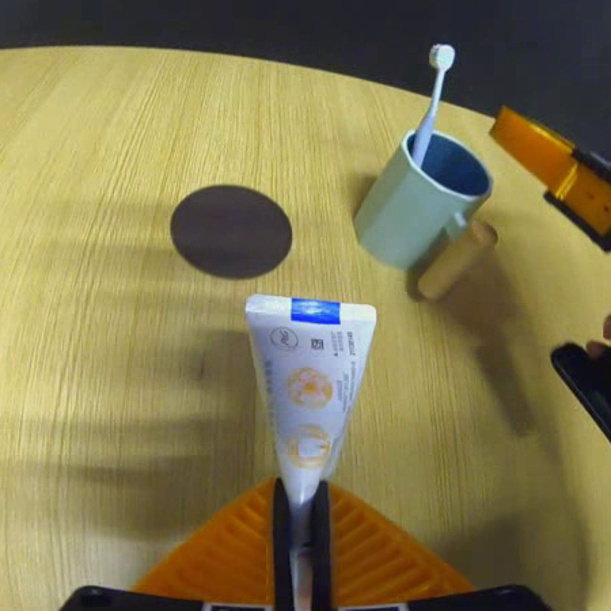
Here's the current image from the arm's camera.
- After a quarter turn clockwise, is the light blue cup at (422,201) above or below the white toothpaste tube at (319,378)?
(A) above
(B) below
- B
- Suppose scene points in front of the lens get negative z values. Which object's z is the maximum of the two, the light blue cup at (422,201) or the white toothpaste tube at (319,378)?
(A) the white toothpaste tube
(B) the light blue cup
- A
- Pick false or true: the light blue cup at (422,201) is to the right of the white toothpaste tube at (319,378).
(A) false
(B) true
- B
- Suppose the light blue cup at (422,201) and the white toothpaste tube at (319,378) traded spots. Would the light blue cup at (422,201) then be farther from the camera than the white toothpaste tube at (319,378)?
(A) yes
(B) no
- B
